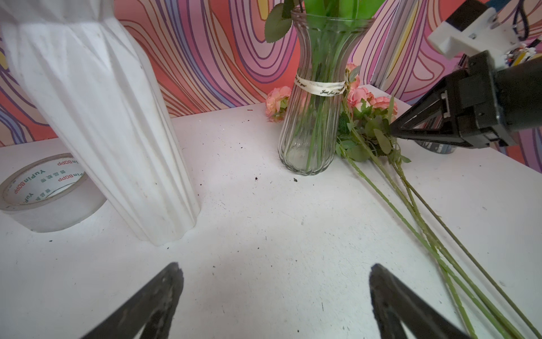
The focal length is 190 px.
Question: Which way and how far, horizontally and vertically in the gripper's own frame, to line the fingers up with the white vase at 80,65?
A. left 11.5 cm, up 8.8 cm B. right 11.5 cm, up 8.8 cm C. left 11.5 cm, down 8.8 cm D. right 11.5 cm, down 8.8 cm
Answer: A

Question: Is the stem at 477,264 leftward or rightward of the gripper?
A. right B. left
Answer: A

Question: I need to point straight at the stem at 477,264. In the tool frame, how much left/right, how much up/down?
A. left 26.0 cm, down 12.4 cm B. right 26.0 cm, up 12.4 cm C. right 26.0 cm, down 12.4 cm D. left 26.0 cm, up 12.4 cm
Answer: C

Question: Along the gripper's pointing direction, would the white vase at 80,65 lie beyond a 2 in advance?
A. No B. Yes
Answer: B

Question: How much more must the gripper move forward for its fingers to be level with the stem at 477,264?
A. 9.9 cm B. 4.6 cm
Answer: A

